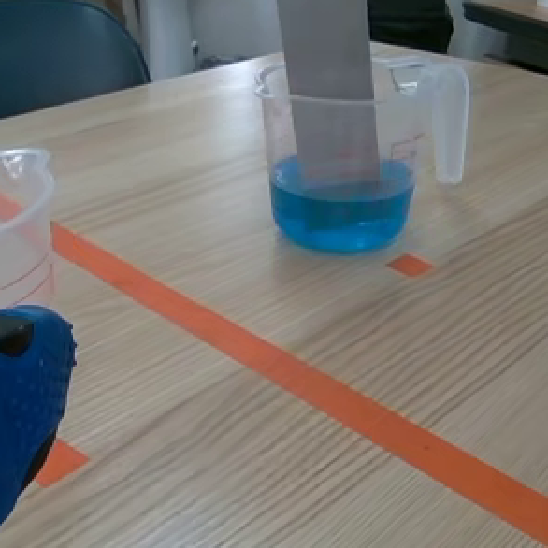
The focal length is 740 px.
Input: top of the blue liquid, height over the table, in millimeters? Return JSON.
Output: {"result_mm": 42}
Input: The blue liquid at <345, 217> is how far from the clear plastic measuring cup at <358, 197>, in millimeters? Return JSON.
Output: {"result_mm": 13}
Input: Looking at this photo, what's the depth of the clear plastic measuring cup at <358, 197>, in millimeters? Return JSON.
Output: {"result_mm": 379}
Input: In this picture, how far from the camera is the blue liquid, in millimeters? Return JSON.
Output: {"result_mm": 385}
